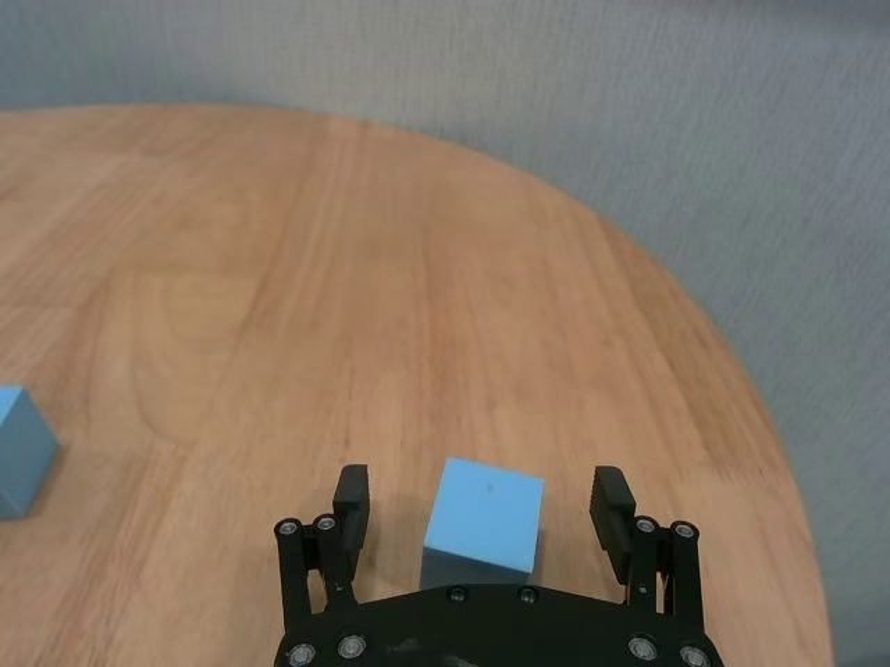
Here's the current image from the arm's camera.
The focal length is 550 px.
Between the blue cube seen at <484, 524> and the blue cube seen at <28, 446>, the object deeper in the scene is the blue cube seen at <28, 446>.
